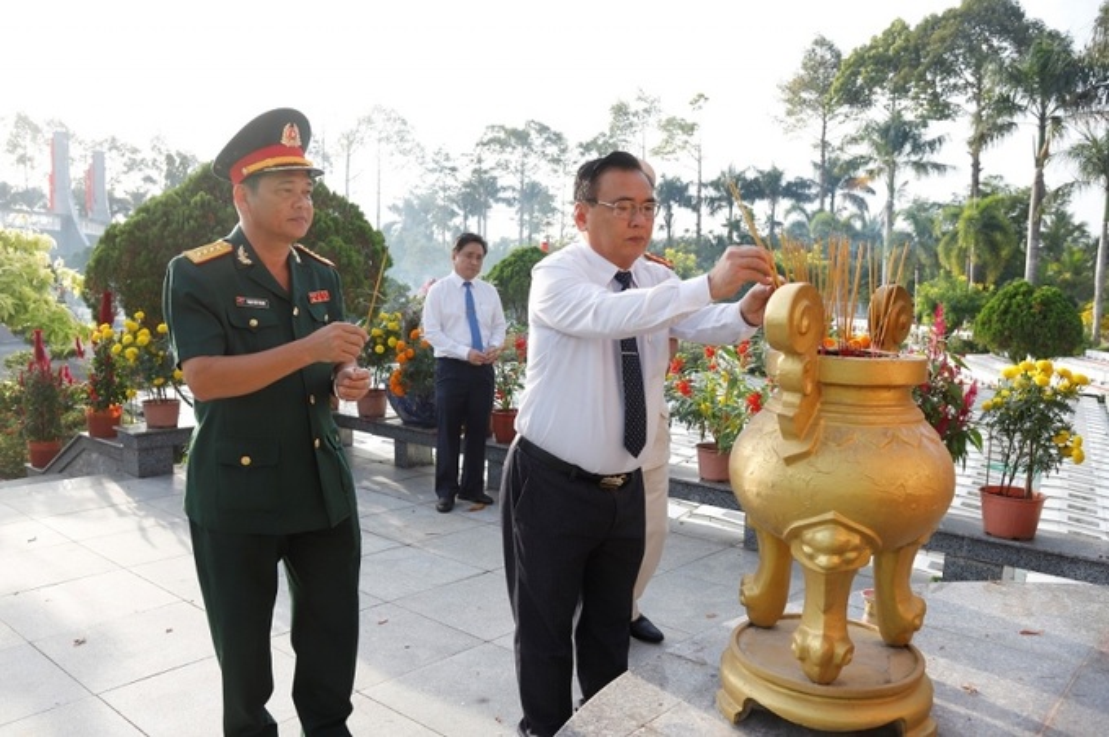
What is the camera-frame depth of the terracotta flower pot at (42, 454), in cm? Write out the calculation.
Edges: (27, 447), (61, 447)
Real span across the line of sight: about 28.8 cm
Span in pixels = 61 - 27 = 34 px
Focal length: about 850 px
Distance from the camera = focal length * real span / span in pixels = 850 * 28.8 / 34 = 720.0 cm
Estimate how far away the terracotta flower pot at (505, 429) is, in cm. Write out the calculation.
Edges: (504, 408), (504, 445)
Real span across the line of sight: about 24.6 cm
Span in pixels = 445 - 408 = 37 px
Distance from the camera = focal length * real span / span in pixels = 850 * 24.6 / 37 = 565.1 cm
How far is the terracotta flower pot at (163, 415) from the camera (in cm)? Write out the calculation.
Edges: (143, 413), (179, 413)
Real span across the line of sight: about 27.0 cm
Span in pixels = 179 - 143 = 36 px
Distance from the camera = focal length * real span / span in pixels = 850 * 27.0 / 36 = 637.5 cm
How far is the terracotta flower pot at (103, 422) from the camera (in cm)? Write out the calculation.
Edges: (85, 418), (121, 418)
Real span across the line of sight: about 27.1 cm
Span in pixels = 121 - 85 = 36 px
Distance from the camera = focal length * real span / span in pixels = 850 * 27.1 / 36 = 639.9 cm
